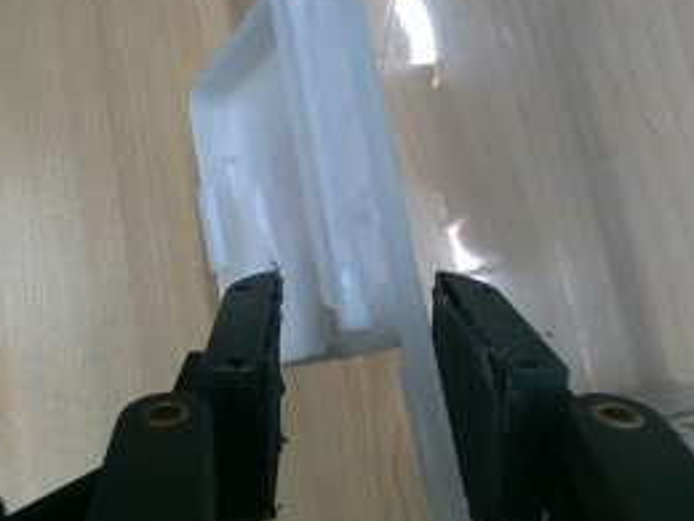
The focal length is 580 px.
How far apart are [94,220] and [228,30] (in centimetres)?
7.6

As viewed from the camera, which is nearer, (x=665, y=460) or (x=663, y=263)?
(x=665, y=460)

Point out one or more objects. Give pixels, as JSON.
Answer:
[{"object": "white latch", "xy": [278, 164]}]

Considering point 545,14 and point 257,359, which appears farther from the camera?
point 545,14

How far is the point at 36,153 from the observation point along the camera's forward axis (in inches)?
7.20

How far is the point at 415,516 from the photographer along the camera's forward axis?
0.546 feet

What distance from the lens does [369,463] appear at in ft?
0.553

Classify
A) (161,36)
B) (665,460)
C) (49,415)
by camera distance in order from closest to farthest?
(665,460), (49,415), (161,36)

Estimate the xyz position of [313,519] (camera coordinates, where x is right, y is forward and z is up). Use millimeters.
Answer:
(-10, 166, -75)

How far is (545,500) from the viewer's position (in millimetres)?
74

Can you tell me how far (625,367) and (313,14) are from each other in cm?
14.3

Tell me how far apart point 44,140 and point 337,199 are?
148 mm

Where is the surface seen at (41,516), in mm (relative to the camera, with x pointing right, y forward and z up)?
(-34, 60, -28)

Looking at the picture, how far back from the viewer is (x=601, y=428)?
2.68 inches

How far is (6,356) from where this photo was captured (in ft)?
0.563

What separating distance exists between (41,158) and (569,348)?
0.575 feet

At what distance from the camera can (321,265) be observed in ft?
0.241

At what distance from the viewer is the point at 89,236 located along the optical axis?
179 mm
